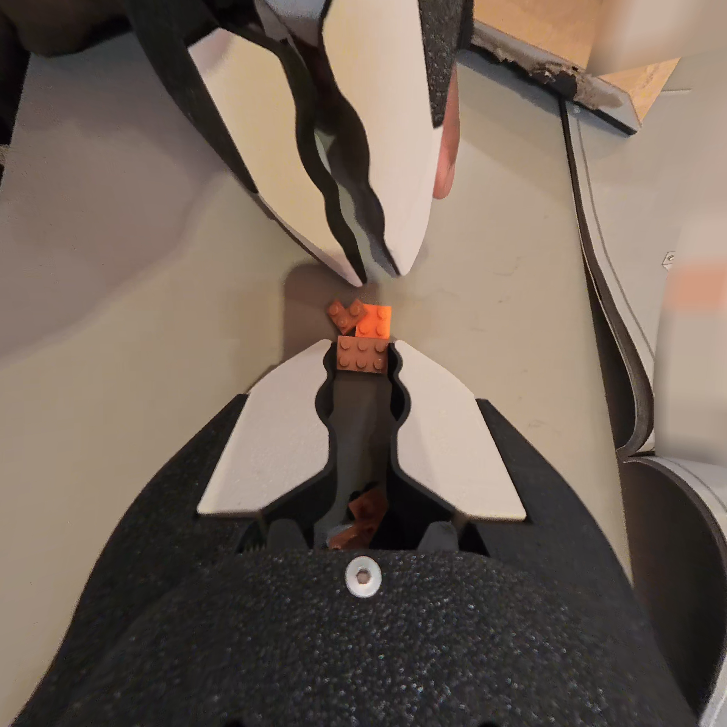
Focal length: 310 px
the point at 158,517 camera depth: 6 cm
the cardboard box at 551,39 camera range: 17 cm
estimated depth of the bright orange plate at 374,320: 14 cm
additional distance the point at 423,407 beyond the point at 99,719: 5 cm
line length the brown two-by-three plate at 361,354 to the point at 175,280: 10 cm
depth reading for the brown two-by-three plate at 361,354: 14 cm
